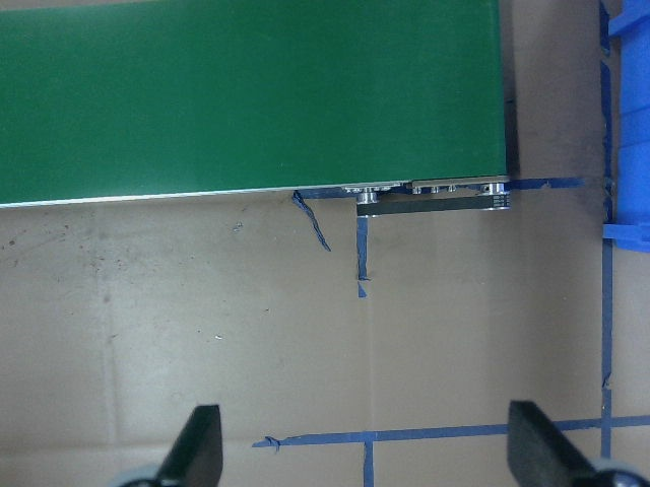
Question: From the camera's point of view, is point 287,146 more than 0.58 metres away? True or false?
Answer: false

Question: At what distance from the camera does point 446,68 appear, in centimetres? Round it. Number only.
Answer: 38

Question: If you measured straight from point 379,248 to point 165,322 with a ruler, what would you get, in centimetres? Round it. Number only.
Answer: 22

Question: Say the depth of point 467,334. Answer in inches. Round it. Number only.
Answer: 18

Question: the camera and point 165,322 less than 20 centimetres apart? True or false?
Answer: false

